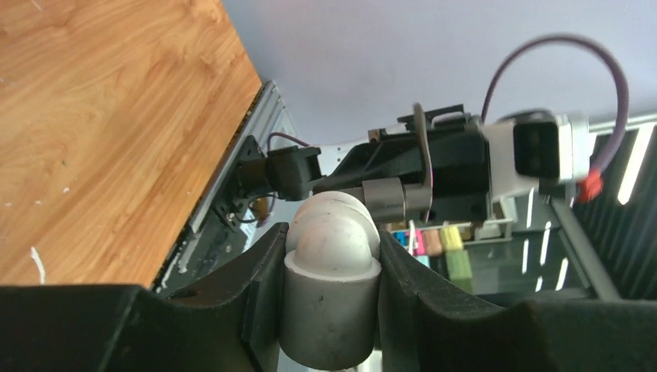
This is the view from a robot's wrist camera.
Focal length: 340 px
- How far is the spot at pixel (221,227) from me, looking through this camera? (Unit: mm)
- 526 mm.
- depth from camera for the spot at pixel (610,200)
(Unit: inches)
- 134.1 in.
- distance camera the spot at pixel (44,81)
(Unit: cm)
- 30.8 cm.
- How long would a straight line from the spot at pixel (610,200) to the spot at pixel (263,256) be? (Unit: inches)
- 172.2 in.
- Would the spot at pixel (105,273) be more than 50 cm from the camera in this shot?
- No.
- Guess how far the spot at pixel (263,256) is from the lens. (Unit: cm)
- 10.2 cm.
